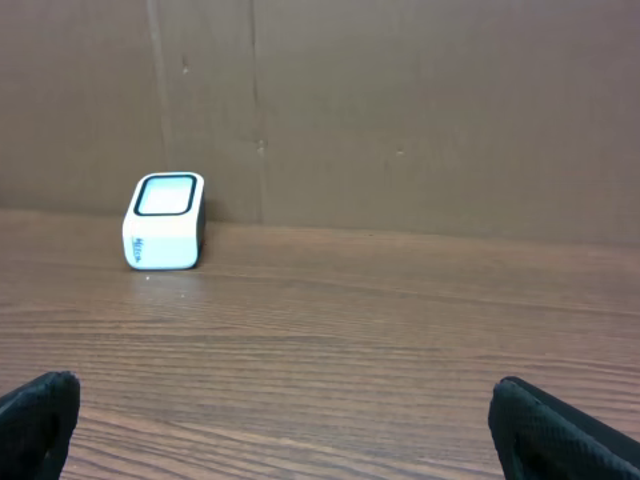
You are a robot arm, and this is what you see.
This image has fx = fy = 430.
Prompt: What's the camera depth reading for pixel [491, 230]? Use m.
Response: 0.607 metres

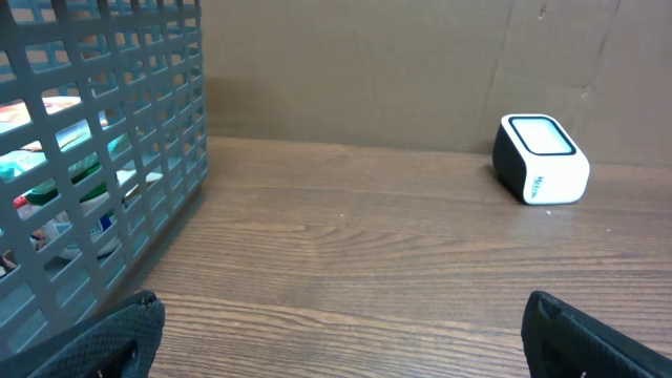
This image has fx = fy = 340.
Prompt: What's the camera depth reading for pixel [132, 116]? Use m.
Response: 0.261 metres

